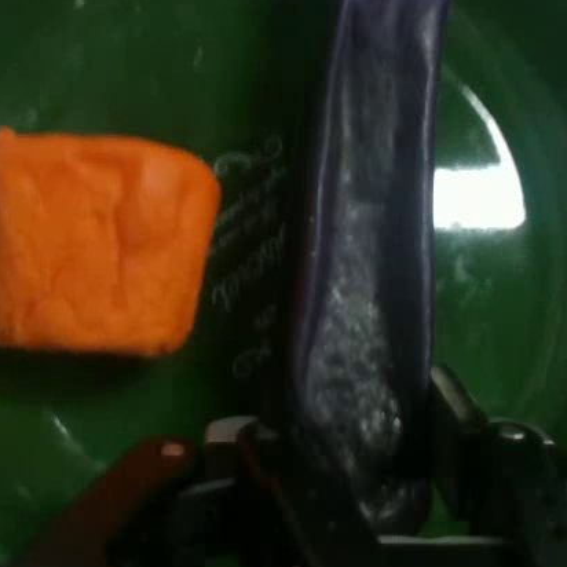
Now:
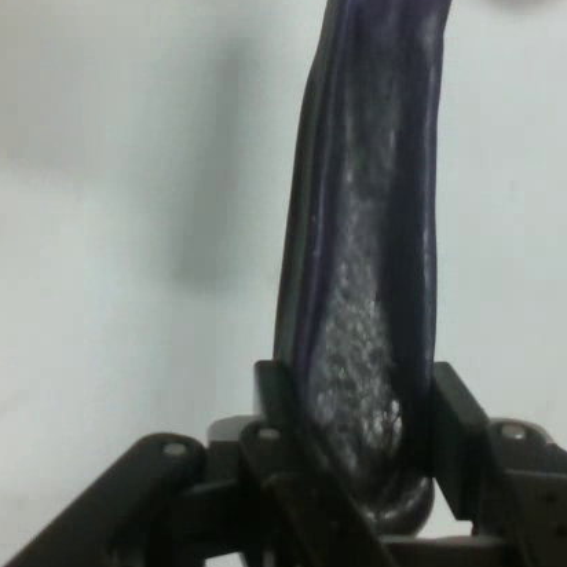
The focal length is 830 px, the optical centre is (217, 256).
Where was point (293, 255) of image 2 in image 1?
moved
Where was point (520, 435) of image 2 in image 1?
on the gripper
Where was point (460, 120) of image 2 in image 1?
out of view
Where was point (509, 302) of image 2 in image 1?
out of view
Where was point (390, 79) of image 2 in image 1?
moved
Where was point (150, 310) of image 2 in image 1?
out of view
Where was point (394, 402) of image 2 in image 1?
moved
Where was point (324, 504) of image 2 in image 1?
on the gripper
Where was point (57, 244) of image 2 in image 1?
out of view
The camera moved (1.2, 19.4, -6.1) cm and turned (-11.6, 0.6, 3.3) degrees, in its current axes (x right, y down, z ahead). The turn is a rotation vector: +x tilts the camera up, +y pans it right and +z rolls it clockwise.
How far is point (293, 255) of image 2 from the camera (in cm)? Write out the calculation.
In image 1: it moved, so can't triangulate
Estimated depth ≈ 18.1 cm
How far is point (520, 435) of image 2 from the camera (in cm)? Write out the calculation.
In image 1: it moves with the camera, so can't triangulate
Estimated depth ≈ 13.9 cm
